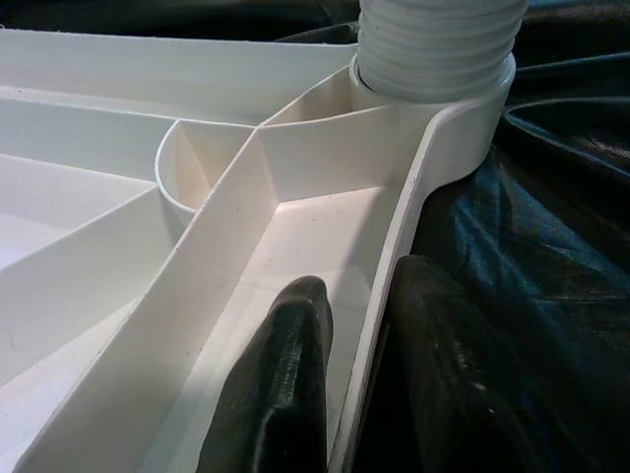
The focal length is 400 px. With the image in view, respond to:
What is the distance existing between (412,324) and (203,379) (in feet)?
0.249

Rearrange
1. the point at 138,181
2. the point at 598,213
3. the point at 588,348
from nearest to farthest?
1. the point at 588,348
2. the point at 598,213
3. the point at 138,181

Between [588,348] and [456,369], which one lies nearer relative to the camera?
[456,369]

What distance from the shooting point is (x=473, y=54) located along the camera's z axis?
0.425ft

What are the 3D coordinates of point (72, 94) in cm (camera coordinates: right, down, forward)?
(-15.9, -9.2, 25.7)

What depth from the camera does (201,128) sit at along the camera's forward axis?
0.166 metres

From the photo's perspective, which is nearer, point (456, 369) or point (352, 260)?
point (456, 369)

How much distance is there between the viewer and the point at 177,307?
0.118 m

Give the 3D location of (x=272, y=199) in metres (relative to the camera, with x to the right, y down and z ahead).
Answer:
(-0.019, -0.016, 0.168)

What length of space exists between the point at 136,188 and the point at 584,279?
0.186 metres

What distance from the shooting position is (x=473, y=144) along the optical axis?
0.519ft

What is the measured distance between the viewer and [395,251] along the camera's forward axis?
9.7 cm

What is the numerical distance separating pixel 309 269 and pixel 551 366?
82 mm

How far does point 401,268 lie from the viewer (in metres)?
0.091

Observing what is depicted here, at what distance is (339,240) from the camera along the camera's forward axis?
155mm

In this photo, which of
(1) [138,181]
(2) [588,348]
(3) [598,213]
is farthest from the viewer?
(1) [138,181]

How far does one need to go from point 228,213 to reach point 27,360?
3.21 inches

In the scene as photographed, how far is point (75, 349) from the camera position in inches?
5.36

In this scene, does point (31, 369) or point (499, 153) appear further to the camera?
point (499, 153)

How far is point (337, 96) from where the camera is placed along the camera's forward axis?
17.0cm

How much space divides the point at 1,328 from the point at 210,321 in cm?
6.4

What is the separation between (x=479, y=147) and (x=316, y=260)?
0.080m

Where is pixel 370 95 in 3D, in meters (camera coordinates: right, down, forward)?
(0.020, -0.055, 0.155)
